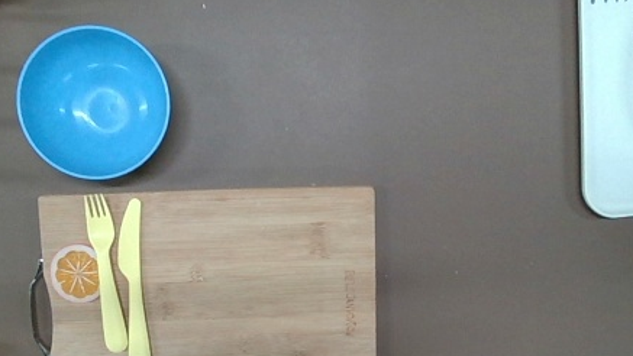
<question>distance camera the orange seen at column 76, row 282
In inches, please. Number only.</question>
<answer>21.6</answer>
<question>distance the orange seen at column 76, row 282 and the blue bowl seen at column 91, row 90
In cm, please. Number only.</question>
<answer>18.6</answer>
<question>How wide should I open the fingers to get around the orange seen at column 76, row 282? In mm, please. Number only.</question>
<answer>44</answer>
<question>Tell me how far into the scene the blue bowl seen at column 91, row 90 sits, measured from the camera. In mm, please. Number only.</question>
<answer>529</answer>
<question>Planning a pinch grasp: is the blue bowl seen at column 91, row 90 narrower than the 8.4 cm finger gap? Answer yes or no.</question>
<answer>No.</answer>
